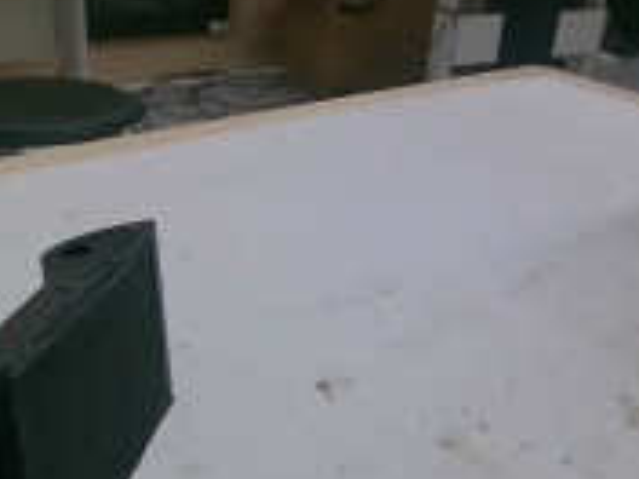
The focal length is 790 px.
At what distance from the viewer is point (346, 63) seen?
2.761 meters

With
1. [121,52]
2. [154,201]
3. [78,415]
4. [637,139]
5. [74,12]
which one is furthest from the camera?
[121,52]

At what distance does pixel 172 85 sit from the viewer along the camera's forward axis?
2797 millimetres

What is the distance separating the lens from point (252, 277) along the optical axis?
1.176 ft

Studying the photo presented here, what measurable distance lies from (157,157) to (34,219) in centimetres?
10.1

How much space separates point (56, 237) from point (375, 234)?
154mm

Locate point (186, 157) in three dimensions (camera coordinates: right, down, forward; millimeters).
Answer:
(-78, -49, 484)

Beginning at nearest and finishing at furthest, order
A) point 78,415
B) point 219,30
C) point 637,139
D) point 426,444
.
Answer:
1. point 78,415
2. point 426,444
3. point 637,139
4. point 219,30

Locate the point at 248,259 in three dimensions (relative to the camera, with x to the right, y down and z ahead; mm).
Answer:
(-32, 10, 373)

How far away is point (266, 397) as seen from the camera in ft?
0.919

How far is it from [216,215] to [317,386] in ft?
0.498

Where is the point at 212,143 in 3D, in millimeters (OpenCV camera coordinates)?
(-67, -61, 509)

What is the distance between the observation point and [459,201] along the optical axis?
0.451 m

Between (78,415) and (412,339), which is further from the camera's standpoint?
(412,339)

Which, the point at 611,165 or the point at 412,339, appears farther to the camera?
the point at 611,165

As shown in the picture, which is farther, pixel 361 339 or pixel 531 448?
pixel 361 339

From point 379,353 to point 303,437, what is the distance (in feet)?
0.191

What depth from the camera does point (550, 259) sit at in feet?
1.284

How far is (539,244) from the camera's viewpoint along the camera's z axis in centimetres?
40.5

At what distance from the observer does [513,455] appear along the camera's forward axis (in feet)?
0.846

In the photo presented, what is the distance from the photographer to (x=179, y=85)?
280.5 cm

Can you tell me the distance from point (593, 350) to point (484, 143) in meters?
0.257

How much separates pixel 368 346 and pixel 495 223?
14.7 centimetres
